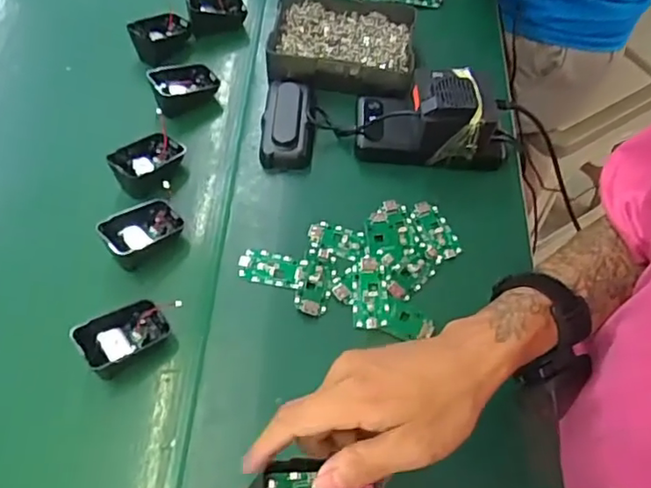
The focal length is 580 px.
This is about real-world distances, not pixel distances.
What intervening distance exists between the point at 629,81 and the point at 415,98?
0.652m

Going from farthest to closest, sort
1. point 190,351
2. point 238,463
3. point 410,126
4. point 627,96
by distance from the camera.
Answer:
point 627,96 > point 410,126 > point 190,351 > point 238,463

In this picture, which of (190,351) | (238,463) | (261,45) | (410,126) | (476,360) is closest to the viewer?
(476,360)

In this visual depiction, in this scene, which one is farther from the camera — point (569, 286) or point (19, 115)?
point (19, 115)

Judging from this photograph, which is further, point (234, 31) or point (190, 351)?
point (234, 31)

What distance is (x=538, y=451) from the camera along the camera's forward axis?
52.2cm

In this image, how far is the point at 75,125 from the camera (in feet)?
2.492

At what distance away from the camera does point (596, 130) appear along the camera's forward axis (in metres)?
0.985

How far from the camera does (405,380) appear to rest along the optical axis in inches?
12.91

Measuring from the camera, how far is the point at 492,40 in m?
0.884

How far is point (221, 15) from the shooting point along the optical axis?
68.4 cm

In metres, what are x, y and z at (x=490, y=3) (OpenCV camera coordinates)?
(0.251, -0.366, 0.864)

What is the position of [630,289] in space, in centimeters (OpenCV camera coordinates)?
(22.1, 3.3, 41.1)

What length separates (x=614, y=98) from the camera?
101.4 centimetres

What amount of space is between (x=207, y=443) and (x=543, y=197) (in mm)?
830

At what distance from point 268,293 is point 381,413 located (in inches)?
8.82

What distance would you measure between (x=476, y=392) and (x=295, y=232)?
0.864ft

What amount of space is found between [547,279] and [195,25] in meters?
0.502

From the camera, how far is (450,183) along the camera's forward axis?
60.1cm

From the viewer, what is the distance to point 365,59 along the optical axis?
640 mm

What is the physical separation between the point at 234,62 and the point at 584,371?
503mm

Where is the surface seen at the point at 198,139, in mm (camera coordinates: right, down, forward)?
(-135, -111, 625)

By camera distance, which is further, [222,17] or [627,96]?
[627,96]
